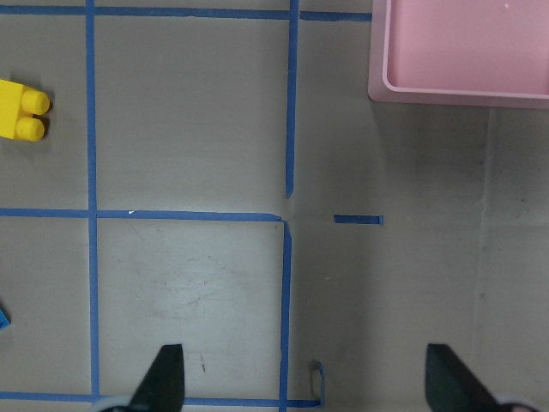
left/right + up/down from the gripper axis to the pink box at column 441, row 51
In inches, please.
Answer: Right: 7.0 in, up: 8.0 in
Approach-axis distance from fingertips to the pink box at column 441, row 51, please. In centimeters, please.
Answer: 33.3 cm
